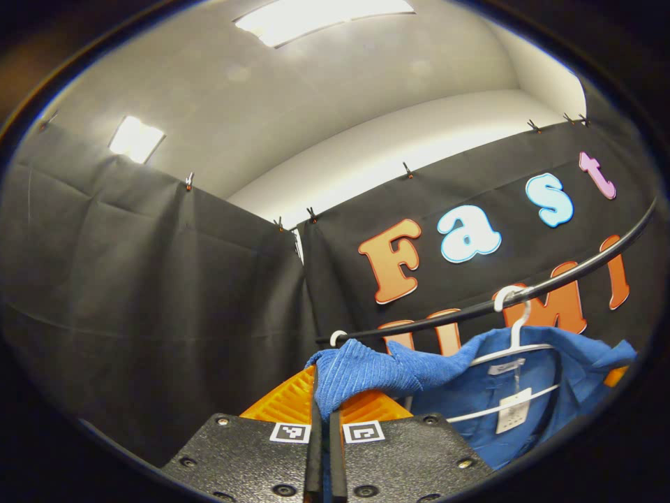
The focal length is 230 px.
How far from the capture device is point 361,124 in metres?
1.952

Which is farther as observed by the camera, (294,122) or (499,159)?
(294,122)

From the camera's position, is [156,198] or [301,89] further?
[301,89]

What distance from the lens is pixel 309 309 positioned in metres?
1.014

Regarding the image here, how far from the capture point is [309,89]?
1.523m

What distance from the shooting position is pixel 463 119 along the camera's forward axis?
129.5cm

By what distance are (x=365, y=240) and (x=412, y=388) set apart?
0.851 meters

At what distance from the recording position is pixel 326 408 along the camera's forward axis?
0.270 feet

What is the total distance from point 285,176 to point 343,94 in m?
1.149

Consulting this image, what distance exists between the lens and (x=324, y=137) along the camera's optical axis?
210.4 cm

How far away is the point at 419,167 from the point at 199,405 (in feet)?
4.217

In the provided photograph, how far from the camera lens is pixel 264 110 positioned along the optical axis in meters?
1.628

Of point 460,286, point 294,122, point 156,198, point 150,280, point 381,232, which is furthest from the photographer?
point 294,122

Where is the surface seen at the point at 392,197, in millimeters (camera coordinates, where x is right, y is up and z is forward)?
(254, 270, 933)

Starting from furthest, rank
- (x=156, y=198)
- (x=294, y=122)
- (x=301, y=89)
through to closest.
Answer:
(x=294, y=122) > (x=301, y=89) > (x=156, y=198)

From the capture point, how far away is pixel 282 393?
0.092m

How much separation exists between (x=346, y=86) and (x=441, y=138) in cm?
105.2

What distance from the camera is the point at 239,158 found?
6.732ft

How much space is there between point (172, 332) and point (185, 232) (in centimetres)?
35.1

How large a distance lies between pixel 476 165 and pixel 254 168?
2225 mm

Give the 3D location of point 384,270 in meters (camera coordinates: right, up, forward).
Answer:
(0.193, -0.085, 0.857)

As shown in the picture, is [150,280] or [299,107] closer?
[150,280]

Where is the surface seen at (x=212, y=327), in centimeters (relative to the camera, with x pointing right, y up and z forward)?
(-35.2, -25.0, 54.0)
